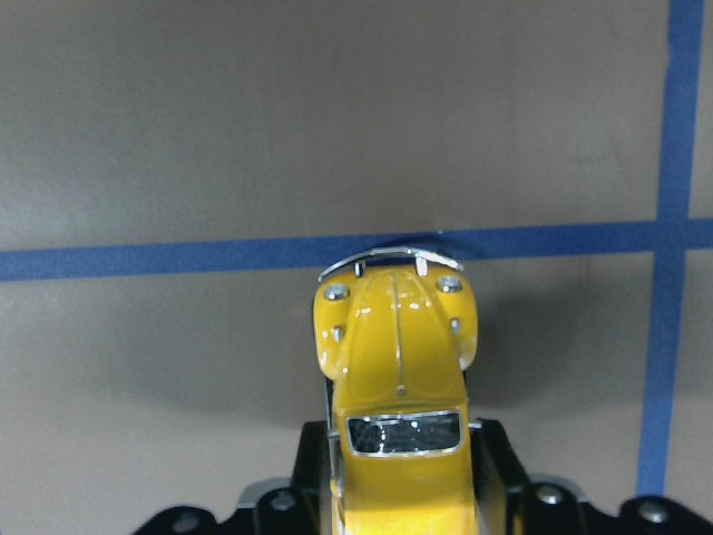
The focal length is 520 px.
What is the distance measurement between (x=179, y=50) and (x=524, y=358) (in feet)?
0.476

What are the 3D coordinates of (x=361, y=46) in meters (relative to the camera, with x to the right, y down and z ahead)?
(0.001, -0.066, 0.152)

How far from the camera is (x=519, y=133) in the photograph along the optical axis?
0.157 metres

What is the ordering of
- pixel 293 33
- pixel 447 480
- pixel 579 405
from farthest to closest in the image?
pixel 579 405
pixel 293 33
pixel 447 480

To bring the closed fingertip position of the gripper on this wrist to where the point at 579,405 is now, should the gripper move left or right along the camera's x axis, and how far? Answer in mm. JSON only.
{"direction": "right", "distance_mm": 63}

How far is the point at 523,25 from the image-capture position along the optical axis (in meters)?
0.151

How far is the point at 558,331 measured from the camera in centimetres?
17.1

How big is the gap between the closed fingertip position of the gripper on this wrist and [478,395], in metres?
0.036

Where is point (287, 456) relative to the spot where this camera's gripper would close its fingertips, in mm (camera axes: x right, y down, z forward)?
(-38, 8, 22)

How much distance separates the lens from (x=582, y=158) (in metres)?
0.159

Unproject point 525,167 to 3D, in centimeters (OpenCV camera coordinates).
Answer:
(5.1, -3.1, 15.9)

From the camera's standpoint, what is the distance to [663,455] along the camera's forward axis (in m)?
0.181

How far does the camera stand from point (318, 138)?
158mm

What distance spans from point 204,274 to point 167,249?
14 mm

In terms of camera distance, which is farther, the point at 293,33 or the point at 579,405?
the point at 579,405

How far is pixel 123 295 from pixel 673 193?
17.9cm

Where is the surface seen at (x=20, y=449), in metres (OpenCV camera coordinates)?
(-0.120, 0.064, 0.182)

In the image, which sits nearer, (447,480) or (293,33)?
(447,480)

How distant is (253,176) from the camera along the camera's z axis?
0.161m

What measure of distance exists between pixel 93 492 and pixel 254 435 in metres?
0.064

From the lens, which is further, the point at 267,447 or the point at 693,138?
the point at 267,447

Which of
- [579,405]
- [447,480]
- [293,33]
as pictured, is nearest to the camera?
[447,480]

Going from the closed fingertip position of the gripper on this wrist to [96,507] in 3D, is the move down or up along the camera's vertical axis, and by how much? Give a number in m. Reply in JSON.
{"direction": "down", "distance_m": 0.029}

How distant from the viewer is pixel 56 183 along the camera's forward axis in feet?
0.530

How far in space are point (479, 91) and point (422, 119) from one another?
0.019 metres

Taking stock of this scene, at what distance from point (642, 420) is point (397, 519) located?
105 millimetres

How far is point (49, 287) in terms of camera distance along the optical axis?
0.169 metres
